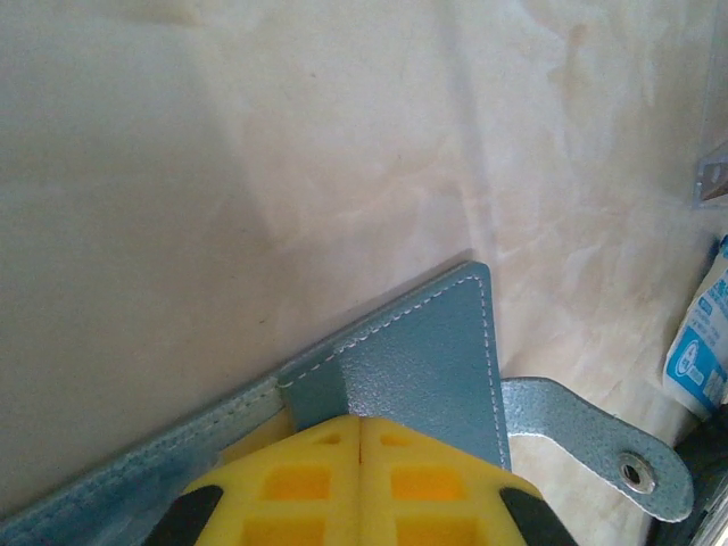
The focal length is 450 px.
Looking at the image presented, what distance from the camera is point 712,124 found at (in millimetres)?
185

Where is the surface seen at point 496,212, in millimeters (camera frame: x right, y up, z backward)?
(35, 16, -111)

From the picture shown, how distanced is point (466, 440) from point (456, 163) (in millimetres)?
72

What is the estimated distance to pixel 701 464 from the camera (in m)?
0.270

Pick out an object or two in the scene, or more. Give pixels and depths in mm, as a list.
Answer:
- pale bench (229,171): 68 mm
- card holder (423,356): 102 mm

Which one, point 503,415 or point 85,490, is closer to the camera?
point 85,490

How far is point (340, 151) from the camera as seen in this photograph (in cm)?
8.0

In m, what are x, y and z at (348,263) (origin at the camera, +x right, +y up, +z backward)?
(-0.002, 0.003, -0.087)

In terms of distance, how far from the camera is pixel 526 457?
155 millimetres

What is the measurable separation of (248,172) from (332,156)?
1.6cm

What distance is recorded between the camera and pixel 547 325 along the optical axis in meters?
0.141

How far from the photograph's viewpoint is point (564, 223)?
13.2cm

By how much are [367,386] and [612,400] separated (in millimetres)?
150

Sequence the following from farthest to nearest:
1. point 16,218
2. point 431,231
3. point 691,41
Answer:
point 691,41 → point 431,231 → point 16,218

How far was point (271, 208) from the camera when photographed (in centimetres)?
7.4

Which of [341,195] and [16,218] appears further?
[341,195]

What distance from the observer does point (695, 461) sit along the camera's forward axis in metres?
0.271

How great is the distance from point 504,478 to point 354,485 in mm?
22
